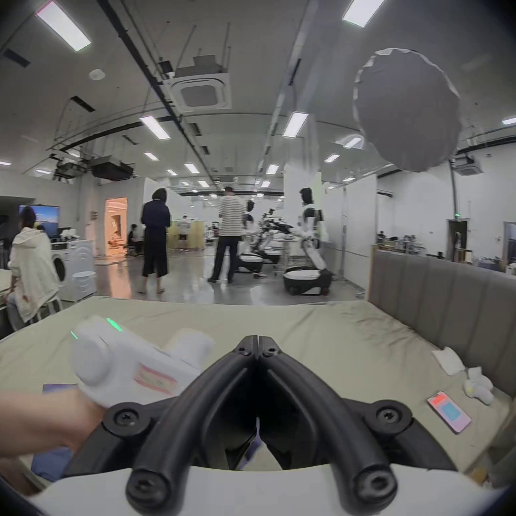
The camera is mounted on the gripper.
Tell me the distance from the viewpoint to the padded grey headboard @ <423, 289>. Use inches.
25.5 in
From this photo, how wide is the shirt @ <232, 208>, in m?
0.409 m
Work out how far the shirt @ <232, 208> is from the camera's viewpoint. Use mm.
3069 mm
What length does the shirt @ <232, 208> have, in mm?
683 mm
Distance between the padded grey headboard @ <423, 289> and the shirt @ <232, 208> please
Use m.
2.842 m
